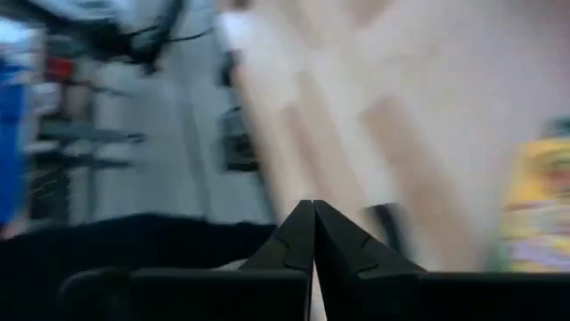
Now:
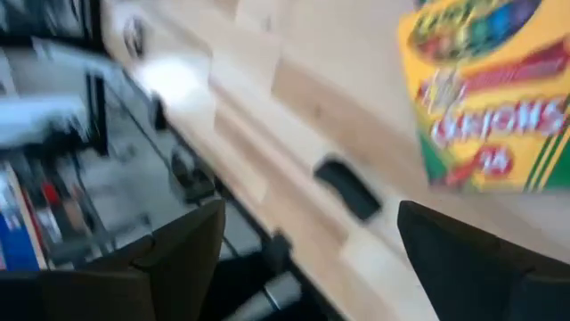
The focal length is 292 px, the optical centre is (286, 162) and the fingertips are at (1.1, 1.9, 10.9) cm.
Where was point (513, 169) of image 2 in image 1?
out of view
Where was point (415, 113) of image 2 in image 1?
[497, 217]
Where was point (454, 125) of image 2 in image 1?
[548, 254]
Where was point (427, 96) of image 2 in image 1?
[521, 214]
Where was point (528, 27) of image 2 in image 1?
out of view
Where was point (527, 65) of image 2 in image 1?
out of view
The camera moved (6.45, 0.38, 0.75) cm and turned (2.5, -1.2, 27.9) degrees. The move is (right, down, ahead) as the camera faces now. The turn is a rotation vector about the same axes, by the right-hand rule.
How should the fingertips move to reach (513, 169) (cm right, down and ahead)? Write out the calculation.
Same point in image 1: out of view, so can't triangulate
Depth ≈ 13.3 cm
Right of the camera ≈ 10.5 cm
Down from the camera ≈ 0.3 cm
Offset = (right, down, depth) - fingertips = (10.5, 0.3, 13.3) - (1.1, 1.9, 10.9) = (9.4, -1.6, 2.4) cm
Is that point where the fingertips would close? no
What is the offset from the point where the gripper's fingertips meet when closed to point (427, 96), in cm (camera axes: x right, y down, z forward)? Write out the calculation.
Same point in image 1: (521, 214)
Lens distortion: small
With the camera's turn undone = (521, 214) rotated by (-2.5, 1.2, -27.9) degrees = (531, 108)
Parallax in x = 531 - 427 = 104 px
Pixels from centre = 531 - 286 = 245 px
Depth = (focal length * move right - pixels from centre * move ahead) / parallax = (292 * 6.45 - 245 * 0.75) / 104 = (1883.4 - 183.75) / 104 = 1699.65 / 104 = 16.3 cm
Right of the camera = (x - centre x) * depth / focal length = (427 - 286) * 16.3 / 292 = 7.9 cm
Down from the camera = (y - centre y) * depth / focal length = (96 - 162) * 16.3 / 292 = -3.7 cm
Offset = (right, down, depth) - fingertips = (7.9, -3.7, 16.3) - (1.1, 1.9, 10.9) = (6.8, -5.6, 5.4) cm
Is that point where the fingertips would close? no
